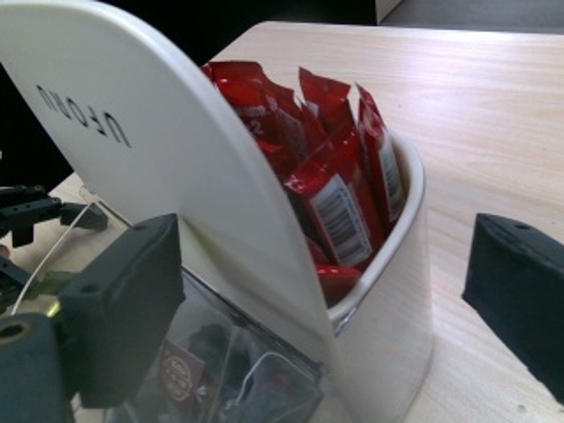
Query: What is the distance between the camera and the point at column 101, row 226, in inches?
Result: 15.0 in.
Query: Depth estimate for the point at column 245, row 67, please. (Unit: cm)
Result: 15.6 cm.
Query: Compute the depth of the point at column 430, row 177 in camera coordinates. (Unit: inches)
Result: 11.3 in.
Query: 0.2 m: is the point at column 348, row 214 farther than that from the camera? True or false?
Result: False.
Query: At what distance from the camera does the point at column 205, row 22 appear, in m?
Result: 0.841 m.
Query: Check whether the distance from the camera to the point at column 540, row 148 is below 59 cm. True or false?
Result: True.
